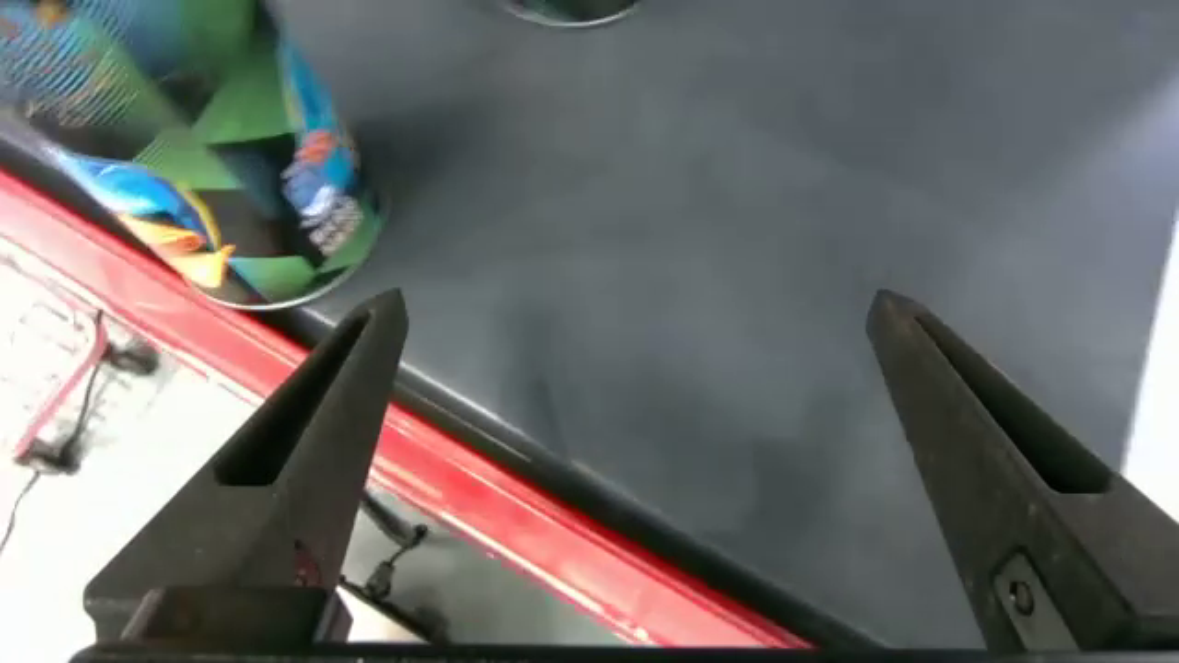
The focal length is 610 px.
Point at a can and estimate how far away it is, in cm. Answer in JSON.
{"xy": [170, 98], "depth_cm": 11.2}
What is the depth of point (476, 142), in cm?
20.7
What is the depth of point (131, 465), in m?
1.097
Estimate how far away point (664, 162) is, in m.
0.202
